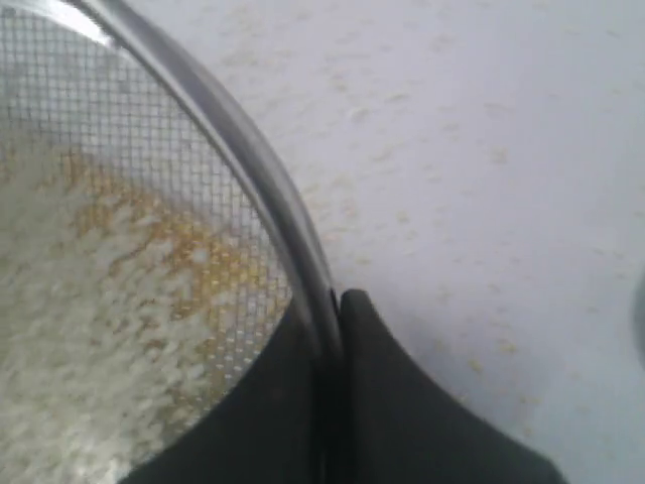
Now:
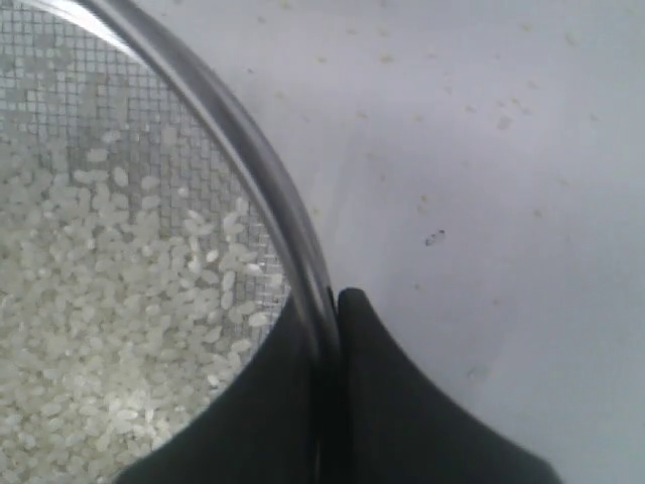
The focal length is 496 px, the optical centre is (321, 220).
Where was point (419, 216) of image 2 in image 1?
out of view
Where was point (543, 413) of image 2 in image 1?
out of view
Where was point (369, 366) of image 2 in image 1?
on the gripper
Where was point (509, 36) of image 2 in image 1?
out of view
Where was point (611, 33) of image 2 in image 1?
out of view
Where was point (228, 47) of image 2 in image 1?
out of view
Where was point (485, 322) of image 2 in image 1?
out of view
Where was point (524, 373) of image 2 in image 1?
out of view
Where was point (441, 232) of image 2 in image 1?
out of view
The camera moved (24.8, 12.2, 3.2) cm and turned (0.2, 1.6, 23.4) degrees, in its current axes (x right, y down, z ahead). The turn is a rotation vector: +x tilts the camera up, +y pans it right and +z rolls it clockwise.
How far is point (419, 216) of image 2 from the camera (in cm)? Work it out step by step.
In image 1: out of view, so can't triangulate
Depth by eye ≈ 16.7 cm
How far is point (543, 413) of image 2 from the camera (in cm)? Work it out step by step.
In image 1: out of view, so can't triangulate
Depth by eye ≈ 17.1 cm
